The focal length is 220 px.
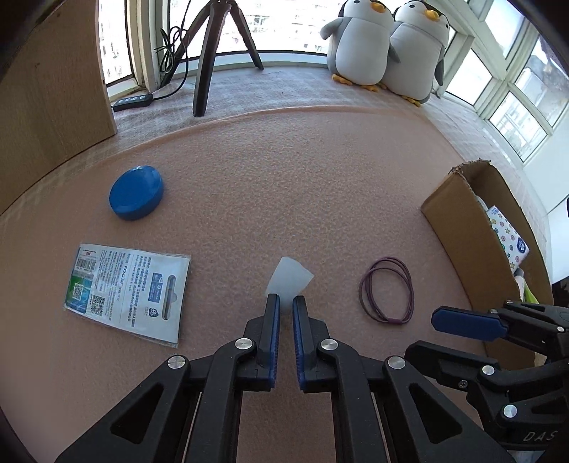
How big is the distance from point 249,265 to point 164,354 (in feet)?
0.273

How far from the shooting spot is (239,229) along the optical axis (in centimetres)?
15.6

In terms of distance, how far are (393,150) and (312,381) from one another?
10.80 inches

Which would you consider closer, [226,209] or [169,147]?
[226,209]

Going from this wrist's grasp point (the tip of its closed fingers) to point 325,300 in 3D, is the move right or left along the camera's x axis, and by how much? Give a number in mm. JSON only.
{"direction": "right", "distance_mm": 27}

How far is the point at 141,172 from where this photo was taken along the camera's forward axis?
0.149 meters

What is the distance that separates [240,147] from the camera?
7.64 inches

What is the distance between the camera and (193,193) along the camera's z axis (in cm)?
16.3

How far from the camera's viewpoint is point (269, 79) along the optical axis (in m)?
0.285

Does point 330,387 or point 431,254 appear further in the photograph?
point 431,254

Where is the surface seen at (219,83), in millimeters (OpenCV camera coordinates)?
(-104, -247, 262)

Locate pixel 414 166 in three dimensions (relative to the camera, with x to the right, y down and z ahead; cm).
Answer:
(16.4, -9.8, 23.6)

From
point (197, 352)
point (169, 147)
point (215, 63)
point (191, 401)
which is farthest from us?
point (215, 63)

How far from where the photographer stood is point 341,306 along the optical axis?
0.143 m

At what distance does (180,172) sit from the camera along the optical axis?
0.170 meters

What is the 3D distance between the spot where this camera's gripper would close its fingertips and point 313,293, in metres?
0.023

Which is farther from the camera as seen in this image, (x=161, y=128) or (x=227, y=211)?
(x=161, y=128)

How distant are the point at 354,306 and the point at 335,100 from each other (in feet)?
0.980

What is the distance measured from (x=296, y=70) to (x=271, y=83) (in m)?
0.101

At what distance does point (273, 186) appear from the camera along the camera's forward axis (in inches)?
7.01

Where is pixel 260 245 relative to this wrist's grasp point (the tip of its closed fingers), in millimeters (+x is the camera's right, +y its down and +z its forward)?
(-18, -33, 22)

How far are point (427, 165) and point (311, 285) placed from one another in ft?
0.812

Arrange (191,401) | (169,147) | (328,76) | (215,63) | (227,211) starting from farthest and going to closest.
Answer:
(328,76) → (215,63) → (169,147) → (227,211) → (191,401)

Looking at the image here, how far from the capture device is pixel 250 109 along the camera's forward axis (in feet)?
0.760

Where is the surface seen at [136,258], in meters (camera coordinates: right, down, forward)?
(-0.102, 0.010, 0.124)

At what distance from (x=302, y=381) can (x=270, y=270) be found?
0.087 m

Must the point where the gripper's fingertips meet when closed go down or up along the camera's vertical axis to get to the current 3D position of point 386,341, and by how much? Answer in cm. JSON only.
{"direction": "down", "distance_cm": 3.6}
